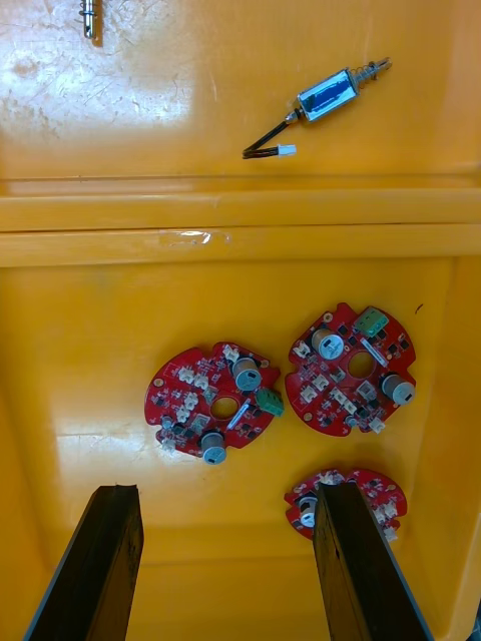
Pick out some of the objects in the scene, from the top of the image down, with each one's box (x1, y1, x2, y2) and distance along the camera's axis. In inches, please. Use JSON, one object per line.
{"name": "yellow plastic bin", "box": [0, 0, 481, 641], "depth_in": 8.9}
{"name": "metal pin", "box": [352, 57, 392, 89], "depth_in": 8.1}
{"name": "small metal solenoid", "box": [243, 58, 392, 159], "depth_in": 7.9}
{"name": "red circuit board", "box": [286, 302, 416, 437], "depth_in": 10.4}
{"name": "red circuit board", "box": [144, 343, 280, 456], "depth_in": 10.2}
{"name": "red circuit board", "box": [285, 468, 407, 540], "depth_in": 11.4}

